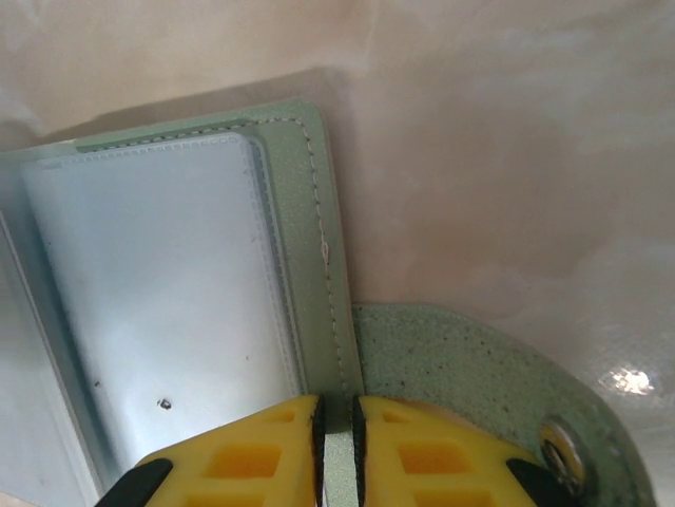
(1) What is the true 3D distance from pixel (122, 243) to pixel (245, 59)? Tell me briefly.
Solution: About 49 mm, straight-line.
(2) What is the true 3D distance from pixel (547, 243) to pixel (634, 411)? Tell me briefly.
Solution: About 36 mm, straight-line.
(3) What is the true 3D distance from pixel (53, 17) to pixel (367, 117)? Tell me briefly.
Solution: About 75 mm, straight-line.
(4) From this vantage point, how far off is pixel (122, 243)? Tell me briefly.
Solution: Depth: 95 mm.
